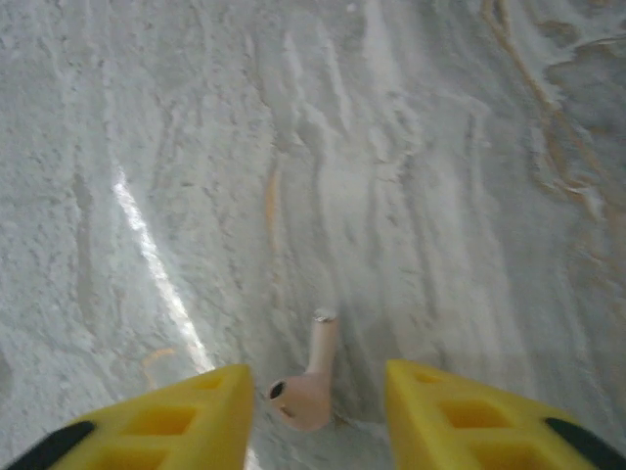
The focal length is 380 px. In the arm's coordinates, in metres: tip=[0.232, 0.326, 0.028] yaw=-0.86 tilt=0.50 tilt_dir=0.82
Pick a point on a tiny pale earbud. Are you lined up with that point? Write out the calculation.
Tiny pale earbud: at (300, 397)
Where the gripper would land: (319, 373)
Offset right in the image ≈ -0.004 m
Offset up in the image ≈ -0.003 m
Image right, in the arm's axes = (cos(yaw), sin(yaw)) = (cos(-0.86), sin(-0.86)) = (0.652, -0.758)
Image up, in the arm's axes = (-sin(yaw), cos(yaw)) = (0.758, 0.652)
Move = offset right × image right + offset up × image up = -0.004 × (0.652, -0.758) + (-0.003) × (0.758, 0.652) = (-0.005, 0.001) m
Target = tip + move = (0.232, 0.326) + (-0.005, 0.001) = (0.227, 0.327) m
Distance to move = √((-0.005)² + 0.001²) = 0.005 m
Lined up (within 0.02 m)? 0.005 < 0.02, so yes
